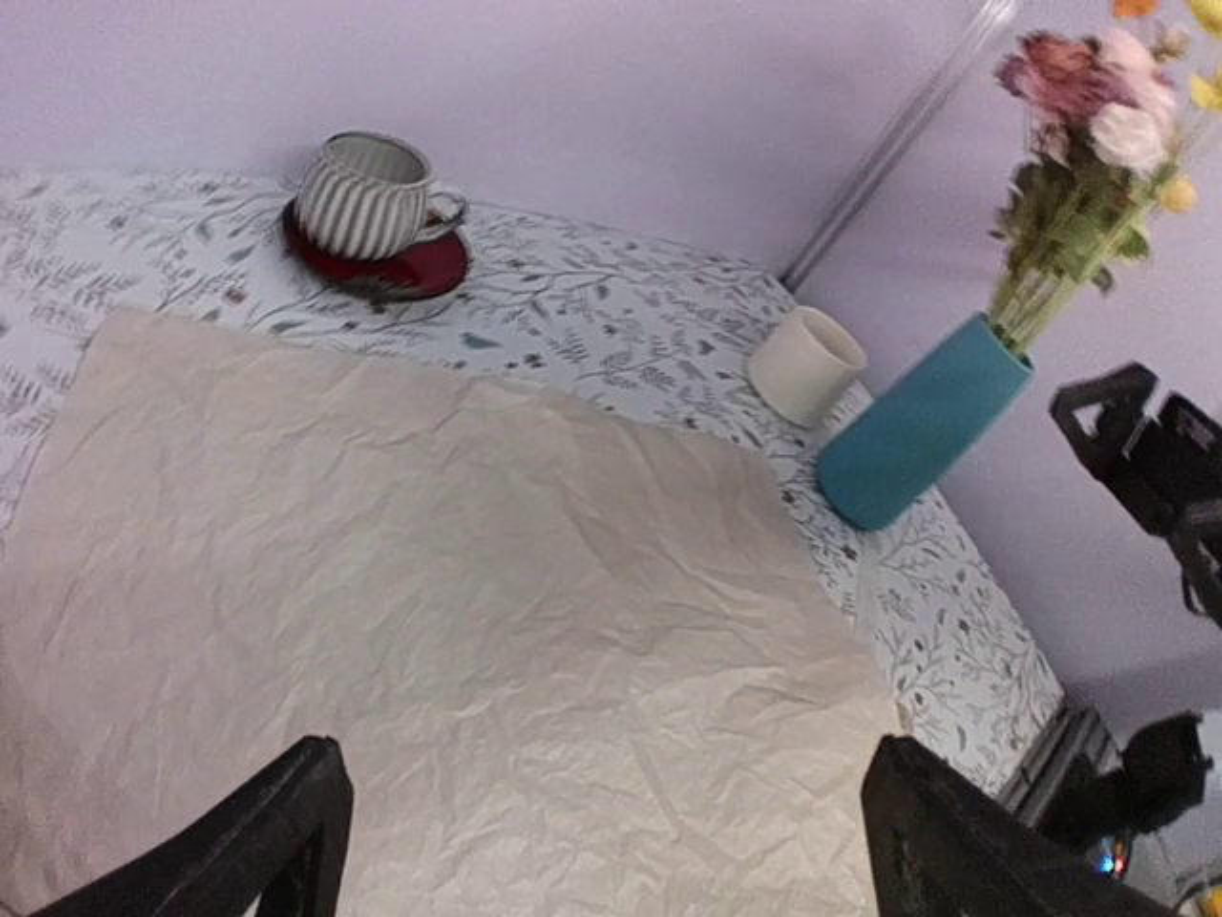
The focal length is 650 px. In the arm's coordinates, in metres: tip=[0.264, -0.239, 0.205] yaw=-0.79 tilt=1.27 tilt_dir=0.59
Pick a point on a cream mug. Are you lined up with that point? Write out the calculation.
Cream mug: at (367, 190)
Spot straight below the gripper: (361, 867)
Error right in the picture ~ -0.109 m
Error up in the picture ~ 0.379 m
Picture right, in the arm's axes = (cos(yaw), sin(yaw)) = (cos(-0.79), sin(-0.79)) = (0.704, -0.710)
Picture up, in the arm's axes = (-sin(yaw), cos(yaw)) = (0.710, 0.704)
Move = error right * picture right + error up * picture up = -0.109 * (0.704, -0.710) + 0.379 * (0.710, 0.704) = (0.192, 0.344) m
Goal = tip + move = (0.264, -0.239) + (0.192, 0.344) = (0.456, 0.105) m
Length of the move = sqrt(0.192**2 + 0.344**2) = 0.394 m
Lined up (within 0.02 m)? 0.394 >= 0.02, so no
